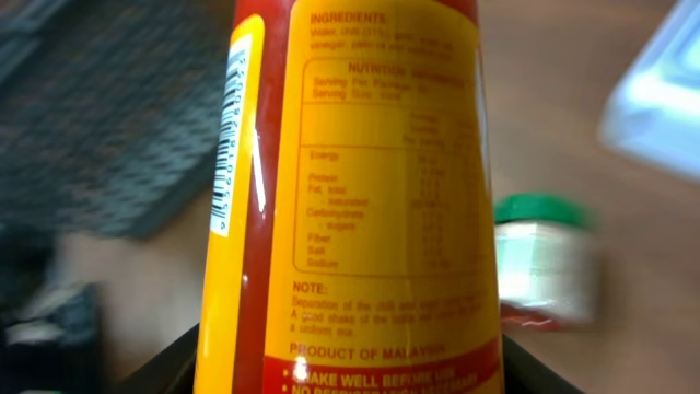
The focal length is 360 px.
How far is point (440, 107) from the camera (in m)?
0.06
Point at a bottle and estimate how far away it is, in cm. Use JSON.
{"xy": [351, 301], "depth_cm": 5.4}
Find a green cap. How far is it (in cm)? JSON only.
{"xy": [543, 207], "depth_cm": 25.7}
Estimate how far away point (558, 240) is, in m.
0.24
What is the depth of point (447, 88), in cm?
6.4
